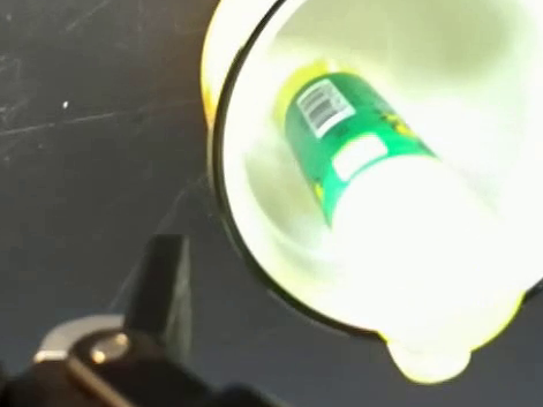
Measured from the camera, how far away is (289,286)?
0.586ft

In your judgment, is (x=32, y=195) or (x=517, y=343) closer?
(x=32, y=195)

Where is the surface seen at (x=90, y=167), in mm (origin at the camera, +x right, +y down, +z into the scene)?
(-55, -11, 257)

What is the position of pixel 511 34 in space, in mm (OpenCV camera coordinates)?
(61, -43, 213)

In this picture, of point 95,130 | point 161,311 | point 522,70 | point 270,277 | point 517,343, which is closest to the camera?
point 161,311

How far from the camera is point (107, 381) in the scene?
0.108m

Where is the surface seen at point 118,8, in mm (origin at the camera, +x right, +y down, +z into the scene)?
(-44, -57, 243)

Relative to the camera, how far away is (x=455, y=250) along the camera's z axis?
151 mm

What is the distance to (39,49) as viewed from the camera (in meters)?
0.243

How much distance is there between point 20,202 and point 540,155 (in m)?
0.151

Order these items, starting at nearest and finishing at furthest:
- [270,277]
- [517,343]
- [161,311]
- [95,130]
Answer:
[161,311] < [270,277] < [95,130] < [517,343]

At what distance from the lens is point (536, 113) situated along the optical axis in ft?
0.667

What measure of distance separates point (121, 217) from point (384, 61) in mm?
94

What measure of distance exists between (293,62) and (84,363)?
0.490 feet

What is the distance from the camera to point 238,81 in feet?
0.545

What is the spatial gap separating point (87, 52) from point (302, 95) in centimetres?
6.7

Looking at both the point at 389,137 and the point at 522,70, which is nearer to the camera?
the point at 389,137

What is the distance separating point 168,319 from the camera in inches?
5.02

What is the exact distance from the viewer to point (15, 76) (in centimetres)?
24.4

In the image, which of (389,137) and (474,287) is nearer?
(474,287)

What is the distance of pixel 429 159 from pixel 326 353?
140mm

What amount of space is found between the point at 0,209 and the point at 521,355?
7.37 inches

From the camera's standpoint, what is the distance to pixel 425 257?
0.494 feet
